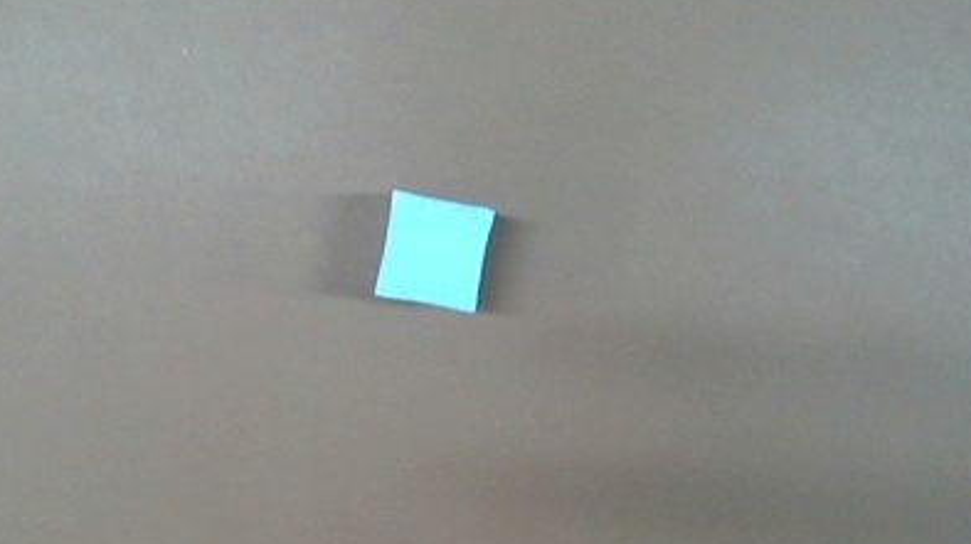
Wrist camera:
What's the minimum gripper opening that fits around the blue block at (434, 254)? 2.2 in.
